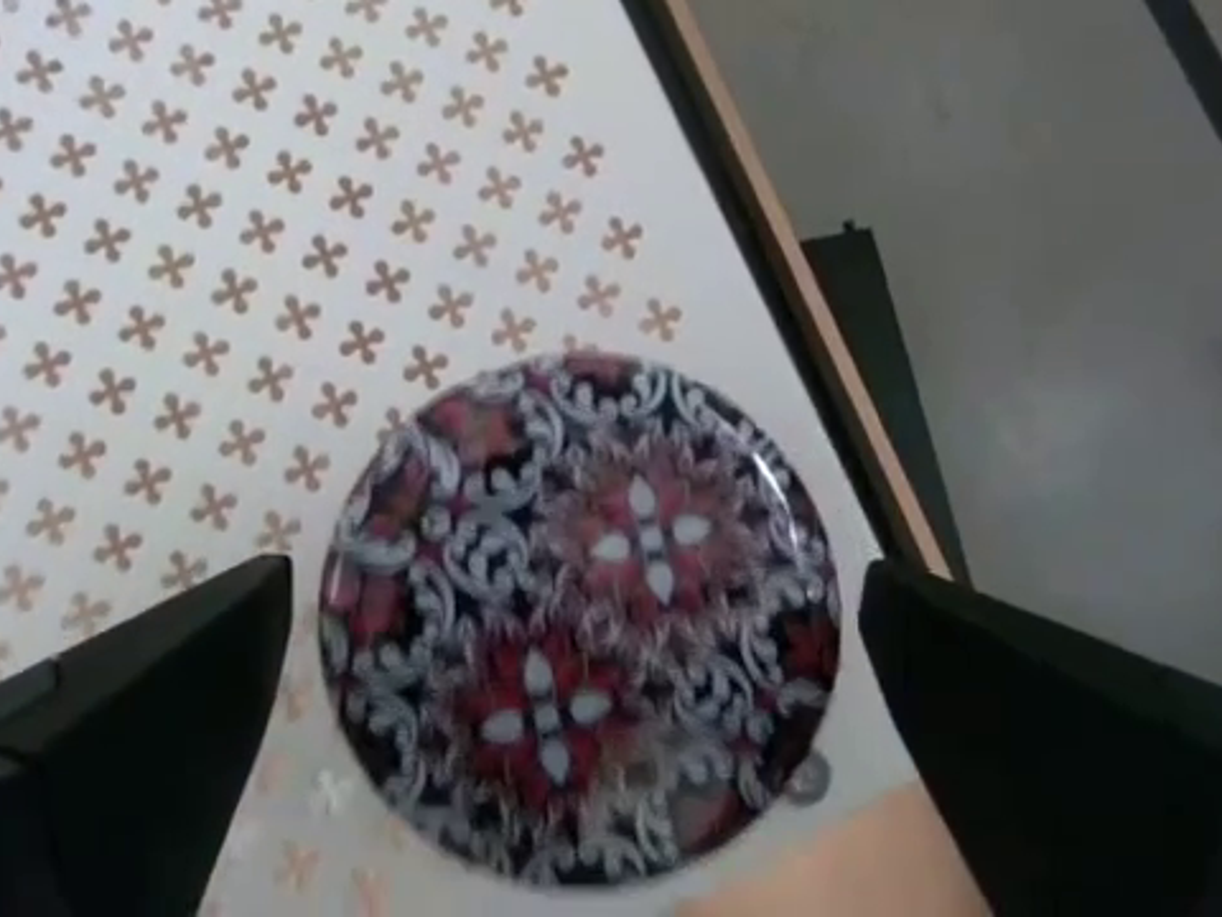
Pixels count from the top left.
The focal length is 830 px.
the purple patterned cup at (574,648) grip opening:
6.1 cm
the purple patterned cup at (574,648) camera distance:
9.3 cm
